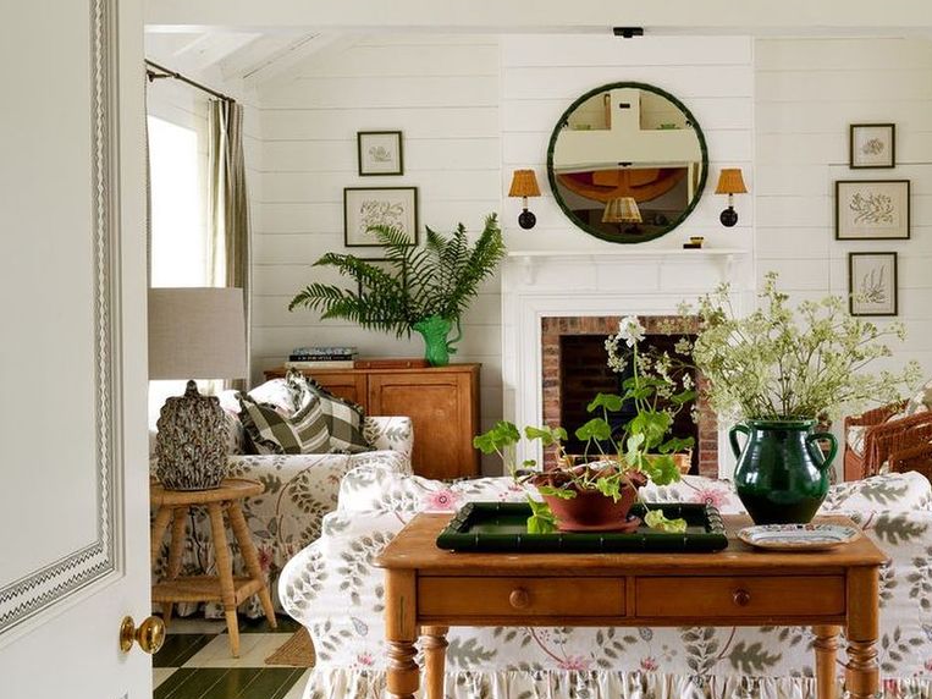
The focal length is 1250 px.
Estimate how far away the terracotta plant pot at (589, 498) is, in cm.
290.2
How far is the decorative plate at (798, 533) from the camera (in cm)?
289.5
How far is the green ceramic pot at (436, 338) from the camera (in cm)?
752.0
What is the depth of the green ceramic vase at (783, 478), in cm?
302.1
